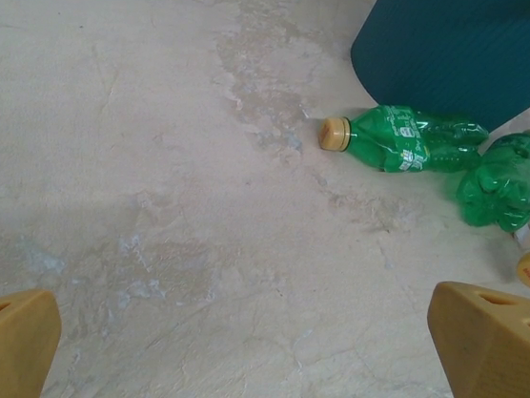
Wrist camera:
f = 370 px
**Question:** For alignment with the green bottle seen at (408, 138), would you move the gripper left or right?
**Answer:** From what I can see, right.

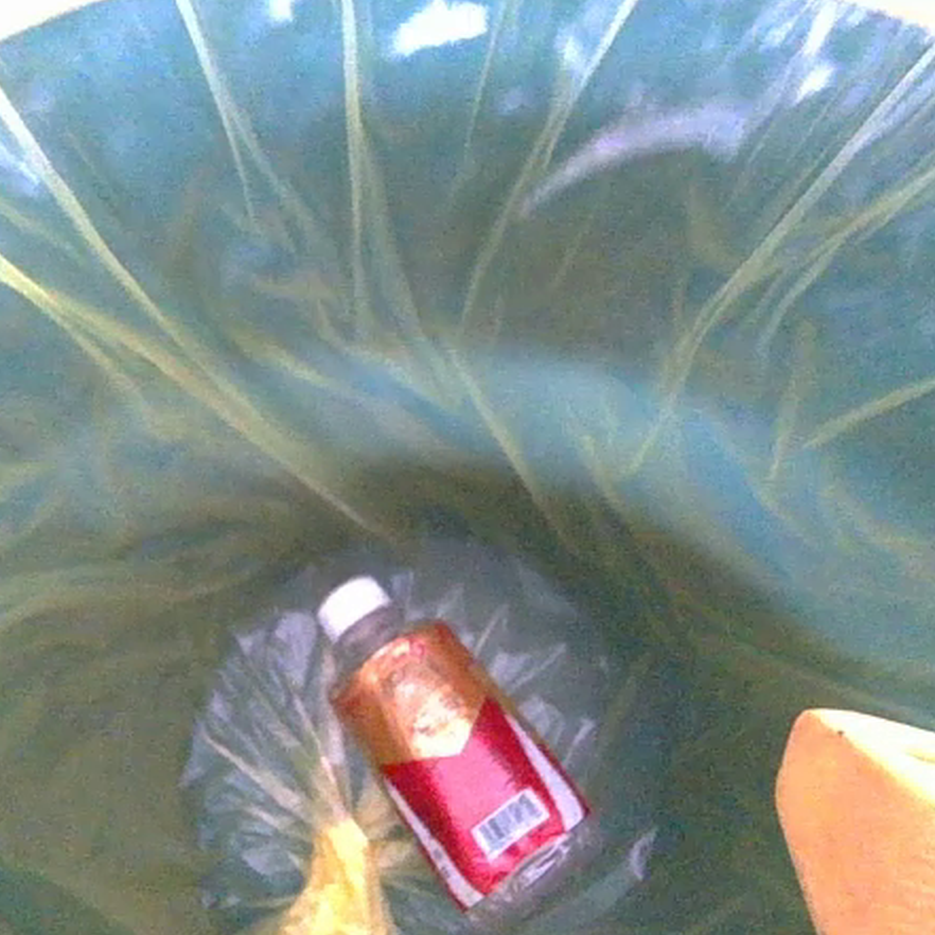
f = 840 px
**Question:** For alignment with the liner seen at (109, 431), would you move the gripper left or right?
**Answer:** From what I can see, left.

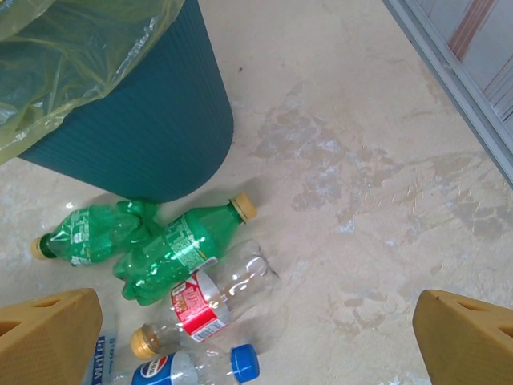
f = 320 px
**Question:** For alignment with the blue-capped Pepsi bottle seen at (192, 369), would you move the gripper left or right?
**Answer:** From what I can see, left.

